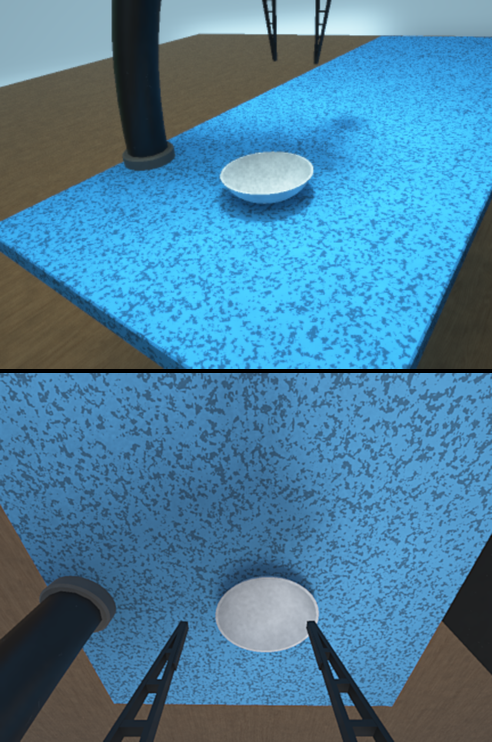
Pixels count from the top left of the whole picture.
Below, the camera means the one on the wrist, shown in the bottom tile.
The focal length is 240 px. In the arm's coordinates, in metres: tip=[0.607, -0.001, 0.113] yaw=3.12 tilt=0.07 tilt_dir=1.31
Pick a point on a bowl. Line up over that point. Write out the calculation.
Bowl: pixel (266, 614)
Spot straight below the gripper: (249, 520)
Error right in the picture ≈ 0.025 m
Error up in the picture ≈ -0.139 m
Picture right, in the arm's axes = (cos(yaw), sin(yaw)) = (cos(3.12), sin(3.12)) = (-1.000, 0.022)
Picture up, in the arm's axes = (-sin(yaw), cos(yaw)) = (-0.022, -1.000)
Move = error right × picture right + error up × picture up = 0.025 × (-1.000, 0.022) + (-0.139) × (-0.022, -1.000) = (-0.022, 0.140) m
Target = tip + move = (0.607, -0.001) + (-0.022, 0.140) = (0.585, 0.139) m
Length of the move = √((-0.022)² + 0.140²) = 0.142 m
Lined up before the move (within 0.02 m)? 0.142 ≥ 0.02, so no
